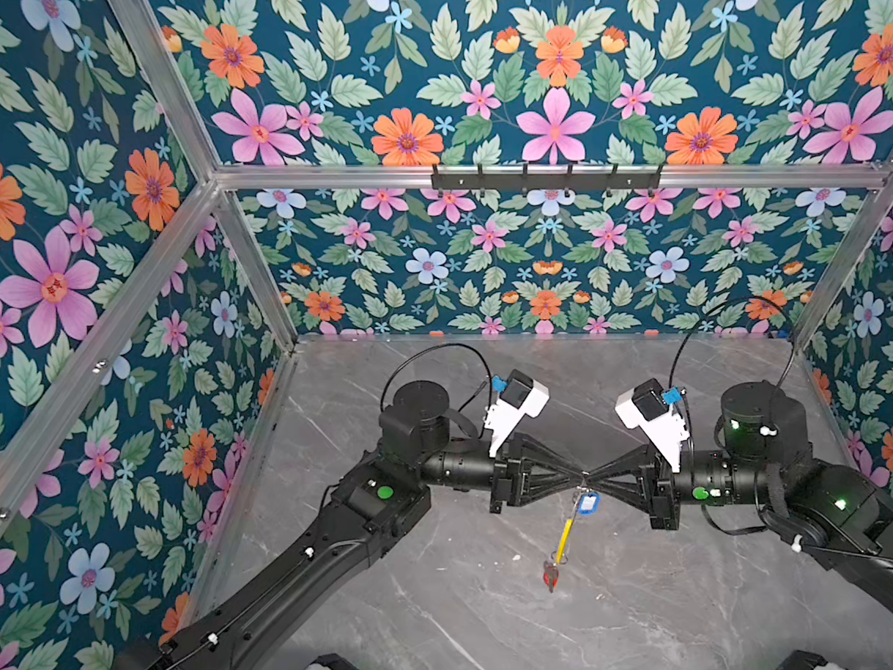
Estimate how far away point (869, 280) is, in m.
1.043
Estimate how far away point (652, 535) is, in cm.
93.1
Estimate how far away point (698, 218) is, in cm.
103.9
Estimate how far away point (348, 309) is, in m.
1.206
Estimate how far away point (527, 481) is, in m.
0.591
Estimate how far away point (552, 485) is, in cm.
60.4
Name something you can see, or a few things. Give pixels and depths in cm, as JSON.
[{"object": "black hook rail", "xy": [613, 179], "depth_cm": 93.3}]
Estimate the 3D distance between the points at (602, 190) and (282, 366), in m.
0.813
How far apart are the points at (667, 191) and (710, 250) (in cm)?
17.6
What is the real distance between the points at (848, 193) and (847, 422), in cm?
45.1
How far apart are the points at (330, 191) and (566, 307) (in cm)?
53.7
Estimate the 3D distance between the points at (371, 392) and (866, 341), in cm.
100.3
